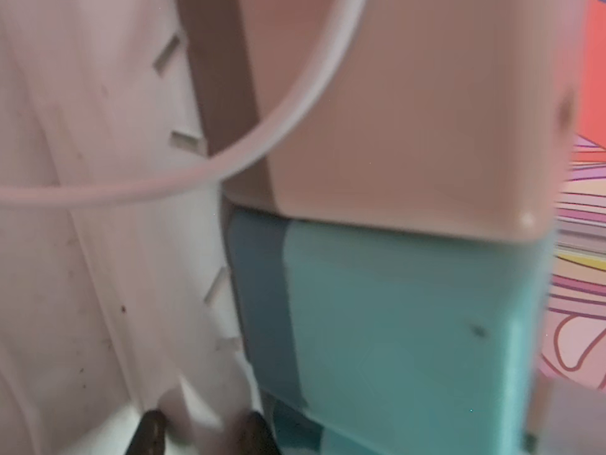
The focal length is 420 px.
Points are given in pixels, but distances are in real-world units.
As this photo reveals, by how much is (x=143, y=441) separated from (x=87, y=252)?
0.036 meters

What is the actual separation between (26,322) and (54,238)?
0.016 m

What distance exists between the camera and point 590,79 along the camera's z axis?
43.0 centimetres

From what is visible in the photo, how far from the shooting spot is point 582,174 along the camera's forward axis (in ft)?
1.878

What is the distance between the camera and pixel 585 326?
2.195 feet

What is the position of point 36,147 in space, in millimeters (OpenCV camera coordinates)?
(-46, -13, 64)

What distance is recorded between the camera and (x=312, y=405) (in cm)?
10.1

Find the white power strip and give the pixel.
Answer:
[108, 45]

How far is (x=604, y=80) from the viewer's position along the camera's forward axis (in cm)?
42.7

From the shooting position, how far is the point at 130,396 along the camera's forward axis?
9.5 centimetres

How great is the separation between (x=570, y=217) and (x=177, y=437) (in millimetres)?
695

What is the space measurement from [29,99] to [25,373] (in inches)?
1.93

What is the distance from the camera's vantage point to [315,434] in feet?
0.343

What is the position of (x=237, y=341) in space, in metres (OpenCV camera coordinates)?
(-0.016, 0.025, 0.100)

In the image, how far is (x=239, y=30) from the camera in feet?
0.202
